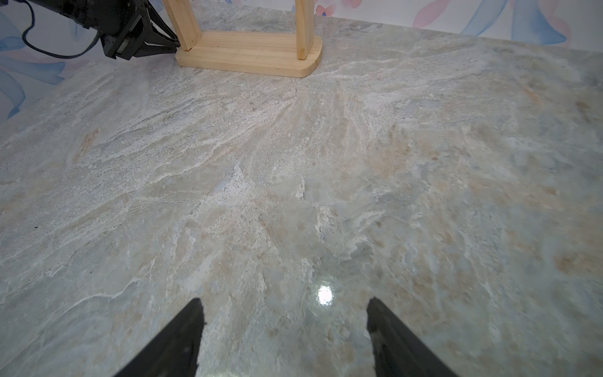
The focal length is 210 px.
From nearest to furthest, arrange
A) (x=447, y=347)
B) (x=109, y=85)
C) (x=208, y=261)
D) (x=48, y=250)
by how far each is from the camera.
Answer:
1. (x=447, y=347)
2. (x=208, y=261)
3. (x=48, y=250)
4. (x=109, y=85)

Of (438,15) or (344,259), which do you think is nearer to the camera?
(344,259)

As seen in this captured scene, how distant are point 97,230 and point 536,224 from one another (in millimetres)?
424

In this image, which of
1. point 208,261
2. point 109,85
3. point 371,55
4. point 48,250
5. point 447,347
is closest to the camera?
point 447,347

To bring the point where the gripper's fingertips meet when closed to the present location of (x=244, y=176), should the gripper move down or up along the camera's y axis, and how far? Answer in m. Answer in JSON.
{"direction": "up", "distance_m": 0.064}

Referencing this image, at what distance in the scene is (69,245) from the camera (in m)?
0.228

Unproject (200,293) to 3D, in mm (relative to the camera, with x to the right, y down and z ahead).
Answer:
(-77, 87, 187)

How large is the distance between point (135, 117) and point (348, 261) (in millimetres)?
354

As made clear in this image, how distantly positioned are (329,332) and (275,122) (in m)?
0.223

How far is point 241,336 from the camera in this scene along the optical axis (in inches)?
6.60

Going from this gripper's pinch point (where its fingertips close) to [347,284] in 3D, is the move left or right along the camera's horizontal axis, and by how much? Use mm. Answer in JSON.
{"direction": "right", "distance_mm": 49}

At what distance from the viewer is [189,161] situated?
0.867ft

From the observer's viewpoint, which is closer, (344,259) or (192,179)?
(344,259)

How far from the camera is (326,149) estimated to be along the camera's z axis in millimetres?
245

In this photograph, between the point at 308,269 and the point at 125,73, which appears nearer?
the point at 308,269

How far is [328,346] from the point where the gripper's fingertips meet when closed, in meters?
0.091

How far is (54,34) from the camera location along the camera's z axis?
421mm

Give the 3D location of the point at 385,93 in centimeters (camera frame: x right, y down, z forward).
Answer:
(12.9, -11.8, 28.0)

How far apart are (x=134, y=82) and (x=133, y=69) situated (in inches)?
1.74

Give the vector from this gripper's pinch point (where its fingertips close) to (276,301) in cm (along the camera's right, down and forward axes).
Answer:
(-1.0, 3.7, 8.1)

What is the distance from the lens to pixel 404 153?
0.749 feet

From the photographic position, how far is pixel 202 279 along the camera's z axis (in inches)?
7.58

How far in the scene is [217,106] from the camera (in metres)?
0.309

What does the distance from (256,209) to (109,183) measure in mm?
197

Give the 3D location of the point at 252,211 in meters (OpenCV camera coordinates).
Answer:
(-0.038, 0.022, 0.220)

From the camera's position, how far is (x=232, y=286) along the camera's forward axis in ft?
0.612

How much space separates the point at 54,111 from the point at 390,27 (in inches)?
22.92
